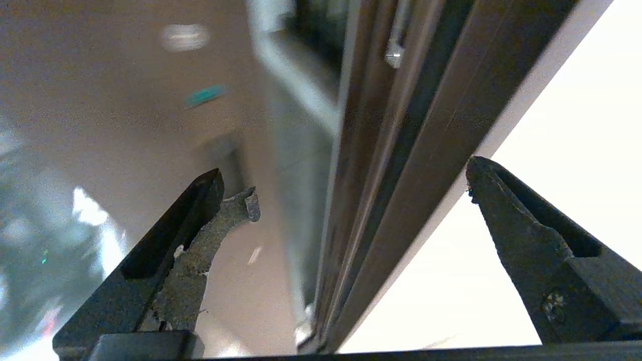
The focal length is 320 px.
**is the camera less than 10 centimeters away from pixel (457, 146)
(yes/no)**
no

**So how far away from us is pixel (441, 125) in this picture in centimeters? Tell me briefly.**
About 21.9 centimeters from the camera.

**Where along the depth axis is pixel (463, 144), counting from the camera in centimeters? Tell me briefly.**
Its depth is about 21.9 centimeters.

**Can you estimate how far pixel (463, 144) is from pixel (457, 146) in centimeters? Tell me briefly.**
Looks like 0.4 centimeters.

